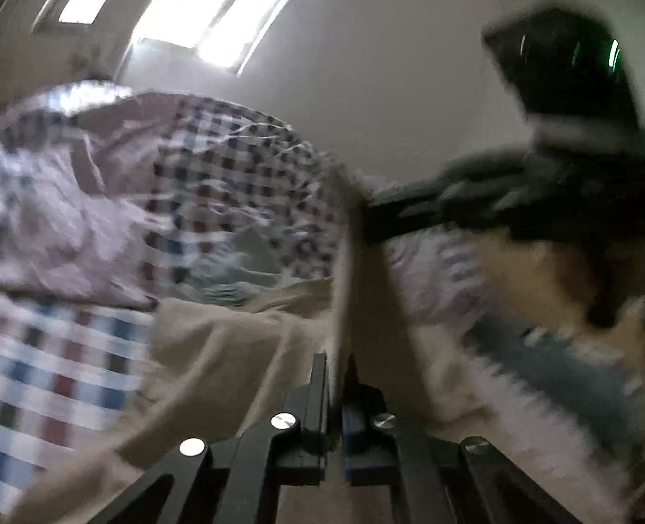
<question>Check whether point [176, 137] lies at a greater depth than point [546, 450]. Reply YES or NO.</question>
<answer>YES</answer>
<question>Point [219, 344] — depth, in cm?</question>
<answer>18.6cm</answer>
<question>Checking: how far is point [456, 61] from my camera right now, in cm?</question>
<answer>123.0cm</answer>
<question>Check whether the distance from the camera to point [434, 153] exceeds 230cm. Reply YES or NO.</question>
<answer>NO</answer>
